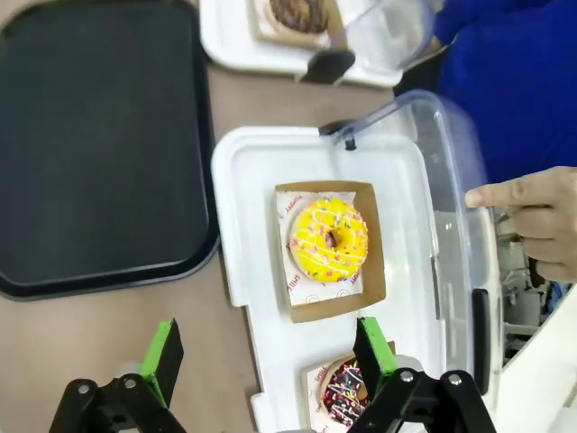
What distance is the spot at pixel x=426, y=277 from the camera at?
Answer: 44.2cm
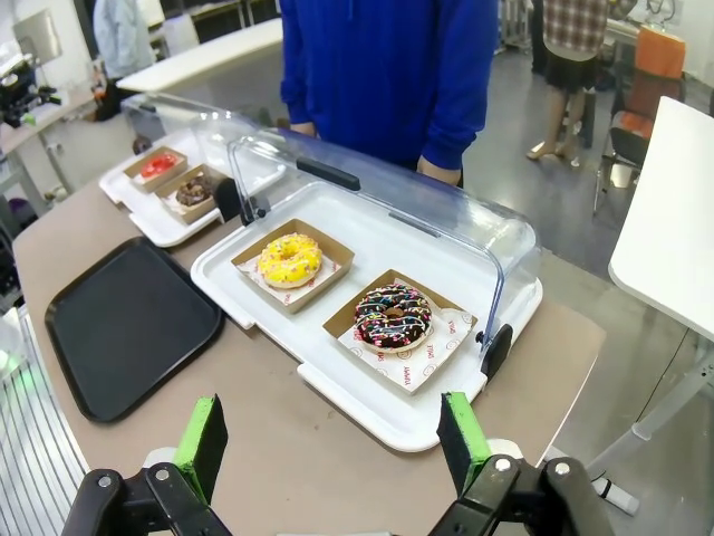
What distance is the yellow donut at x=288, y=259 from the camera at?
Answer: 56.9cm
